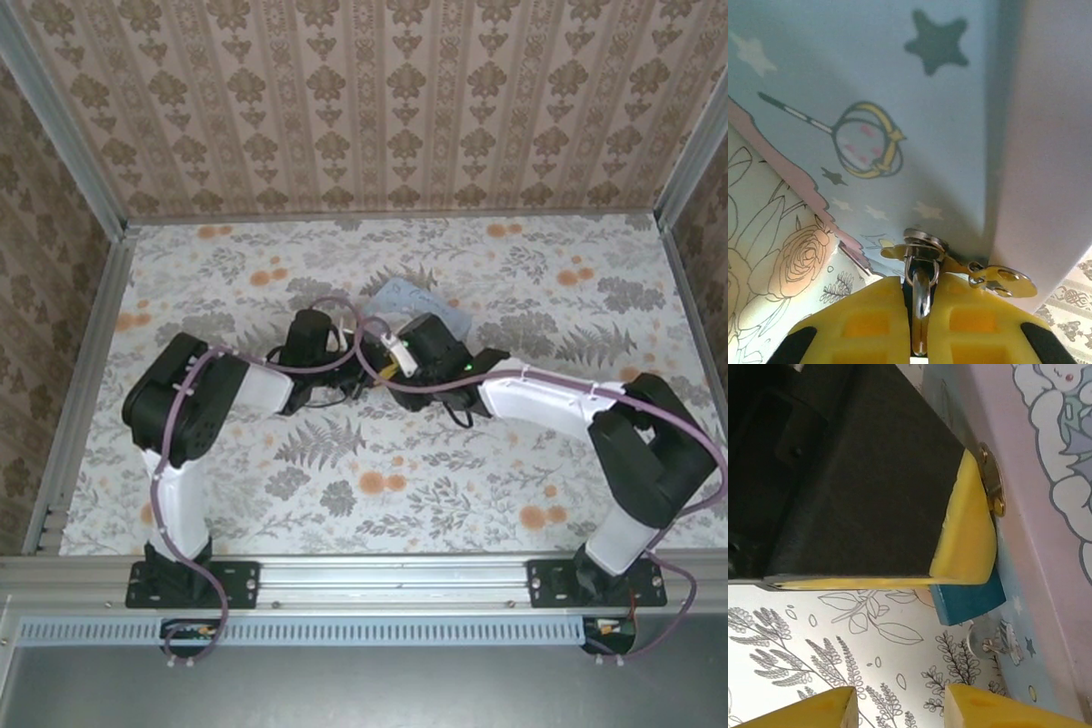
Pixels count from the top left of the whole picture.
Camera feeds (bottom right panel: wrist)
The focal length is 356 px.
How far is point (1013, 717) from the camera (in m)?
0.07
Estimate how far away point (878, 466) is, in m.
0.08
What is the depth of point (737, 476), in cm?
7.3
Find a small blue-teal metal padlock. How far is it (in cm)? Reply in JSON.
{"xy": [968, 601], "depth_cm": 11.4}
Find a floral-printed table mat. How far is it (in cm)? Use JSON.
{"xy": [785, 650], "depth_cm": 15.7}
